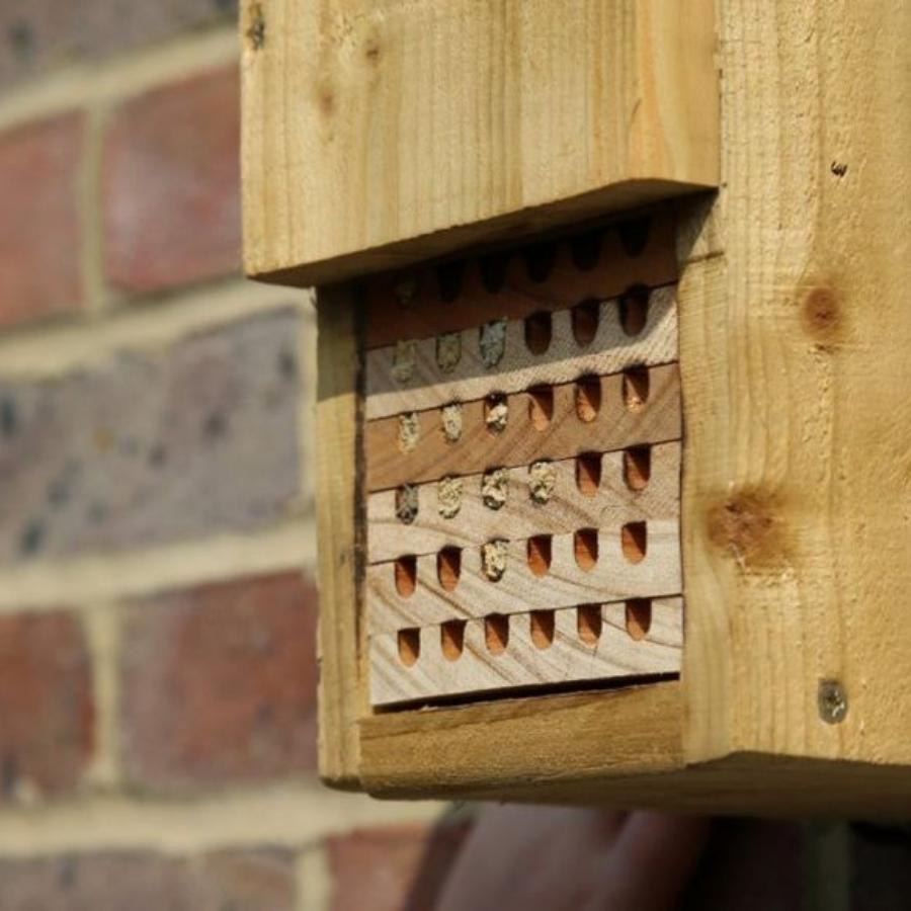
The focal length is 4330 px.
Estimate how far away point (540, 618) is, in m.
0.999
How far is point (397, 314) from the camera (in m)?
1.046
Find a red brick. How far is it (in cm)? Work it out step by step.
Position in the image: (174, 184)
Endpoints: (154, 290), (196, 75)
Apparent size = √((196 - 154)² + (290 - 75)²) = 219 px
True size ≈ 7.1 cm
Depth = focal length · true size / apparent size = 4330 · 7.1 / 219 = 140.4 cm
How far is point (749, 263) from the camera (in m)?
0.966
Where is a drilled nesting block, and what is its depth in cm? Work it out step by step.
Position in the image: (524, 469)
Endpoints: (492, 691), (557, 242)
Apparent size = √((557 - 492)² + (691 - 242)²) = 454 px
True size ≈ 10.5 cm
Depth = focal length · true size / apparent size = 4330 · 10.5 / 454 = 100.1 cm
